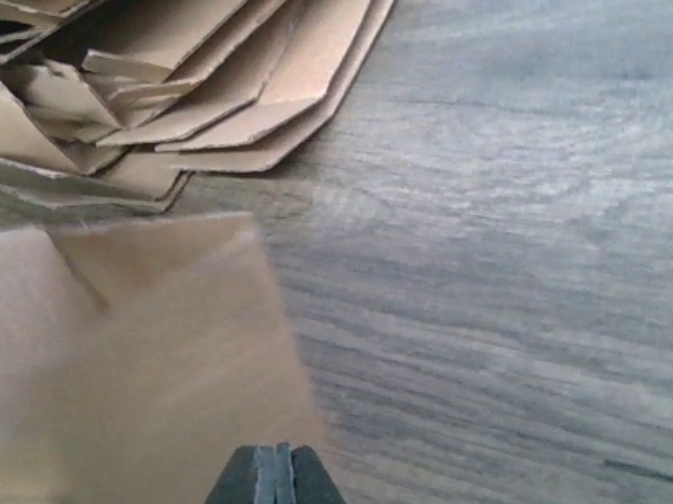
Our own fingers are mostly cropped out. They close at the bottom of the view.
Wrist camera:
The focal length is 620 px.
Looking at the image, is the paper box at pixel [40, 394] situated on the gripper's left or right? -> Left for the paper box at pixel [40, 394].
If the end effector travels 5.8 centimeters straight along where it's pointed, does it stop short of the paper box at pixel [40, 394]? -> no
